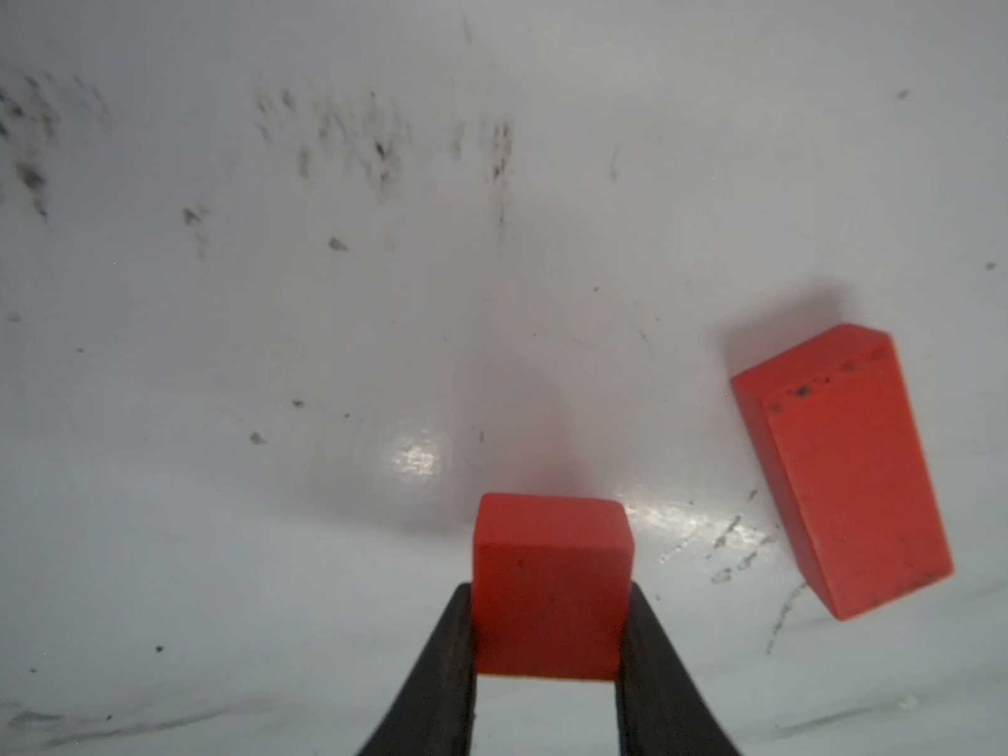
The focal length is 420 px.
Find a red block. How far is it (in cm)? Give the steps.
Position in the image: (823, 402)
Edges: (804, 343), (898, 596)
Size in the image = √((898 - 804)² + (596 - 343)²) = 270 px
Real size ≈ 6.1 cm
Distance = focal length × real size / size in the image = 420 × 6.1 / 270 = 9.5 cm
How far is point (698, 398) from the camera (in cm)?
10.3
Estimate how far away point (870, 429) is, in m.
0.09
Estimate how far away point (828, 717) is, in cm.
12.8
